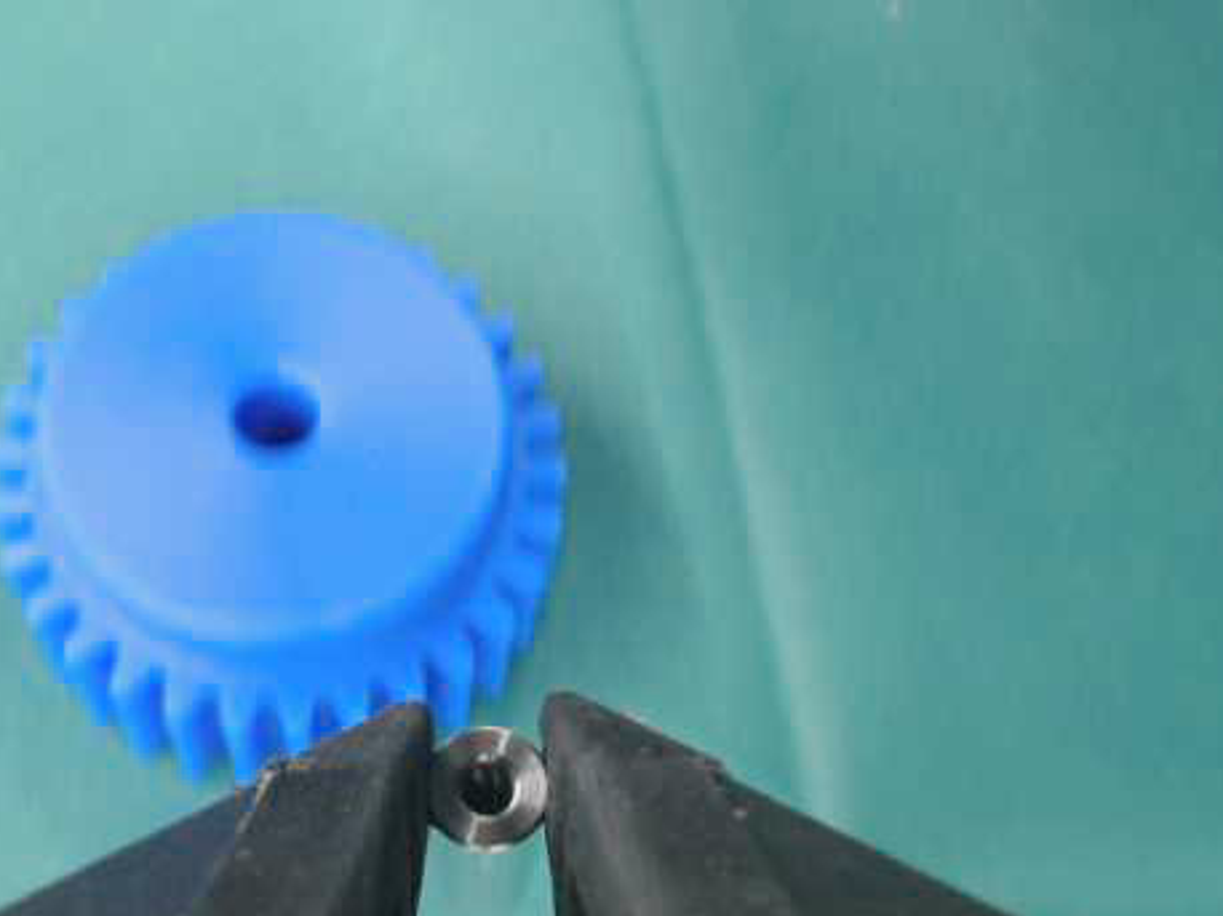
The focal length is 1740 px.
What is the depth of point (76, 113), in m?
0.325
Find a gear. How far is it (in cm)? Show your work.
Position in the image: (281, 474)
Edge pixels: (2, 557), (559, 419)
Apparent size = sqrt((559 - 2)**2 + (557 - 419)**2) = 574 px
Actual size ~ 8.9 cm
Depth = focal length * actual size / apparent size = 1740 * 8.9 / 574 = 27.0 cm
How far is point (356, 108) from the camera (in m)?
0.327
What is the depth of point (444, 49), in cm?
33.1
